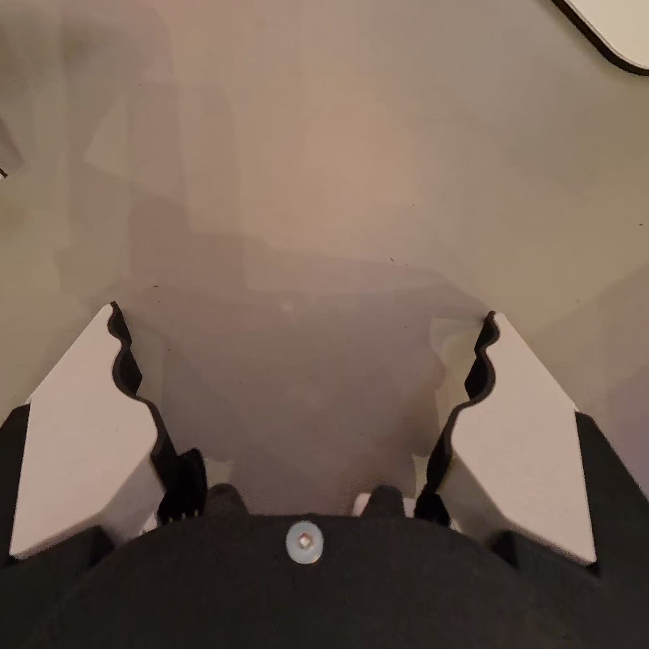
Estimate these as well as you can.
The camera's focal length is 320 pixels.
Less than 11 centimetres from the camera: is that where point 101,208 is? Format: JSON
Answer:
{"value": false}
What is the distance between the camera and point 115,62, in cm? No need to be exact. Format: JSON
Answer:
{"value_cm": 15}
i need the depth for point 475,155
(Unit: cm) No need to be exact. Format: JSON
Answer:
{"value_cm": 16}
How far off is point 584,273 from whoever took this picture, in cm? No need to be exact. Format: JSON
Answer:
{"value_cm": 15}
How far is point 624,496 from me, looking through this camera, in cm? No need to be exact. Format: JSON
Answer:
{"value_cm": 6}
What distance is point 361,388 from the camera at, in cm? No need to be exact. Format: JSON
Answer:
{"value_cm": 14}
